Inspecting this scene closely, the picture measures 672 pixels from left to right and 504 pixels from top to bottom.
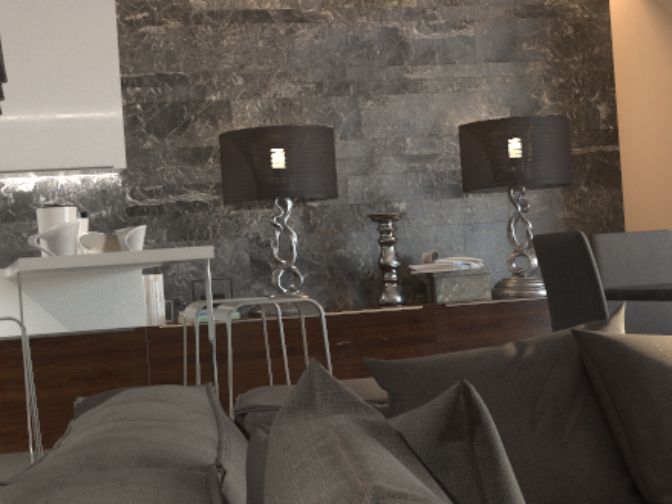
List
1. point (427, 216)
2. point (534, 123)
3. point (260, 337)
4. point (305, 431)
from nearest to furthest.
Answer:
point (305, 431)
point (260, 337)
point (534, 123)
point (427, 216)

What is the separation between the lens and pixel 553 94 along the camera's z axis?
7697mm

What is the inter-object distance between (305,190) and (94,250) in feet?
3.53

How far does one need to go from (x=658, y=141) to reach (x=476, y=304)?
147cm

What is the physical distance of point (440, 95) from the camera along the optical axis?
296 inches

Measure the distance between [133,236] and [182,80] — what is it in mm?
2352

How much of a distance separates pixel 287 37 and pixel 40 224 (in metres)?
1.78

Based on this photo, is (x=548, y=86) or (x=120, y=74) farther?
(x=548, y=86)

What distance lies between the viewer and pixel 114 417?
81.9 inches

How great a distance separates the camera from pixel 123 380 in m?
6.31

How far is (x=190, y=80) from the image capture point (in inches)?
282

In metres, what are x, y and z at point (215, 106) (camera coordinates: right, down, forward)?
(-0.64, -0.78, 7.18)

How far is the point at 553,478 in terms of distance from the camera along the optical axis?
2189mm

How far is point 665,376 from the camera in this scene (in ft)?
7.30

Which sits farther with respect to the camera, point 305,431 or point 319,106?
point 319,106

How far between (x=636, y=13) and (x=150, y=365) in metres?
3.36

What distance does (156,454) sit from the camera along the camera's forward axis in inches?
64.1

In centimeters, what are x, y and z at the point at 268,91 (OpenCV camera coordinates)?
(-36, -87, 726)

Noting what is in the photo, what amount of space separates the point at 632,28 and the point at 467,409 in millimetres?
6786

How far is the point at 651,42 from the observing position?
24.2 feet

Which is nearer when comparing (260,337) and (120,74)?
(260,337)

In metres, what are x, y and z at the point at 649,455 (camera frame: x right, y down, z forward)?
(0.51, 0.33, 2.18)

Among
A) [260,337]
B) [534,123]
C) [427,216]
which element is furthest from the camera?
[427,216]
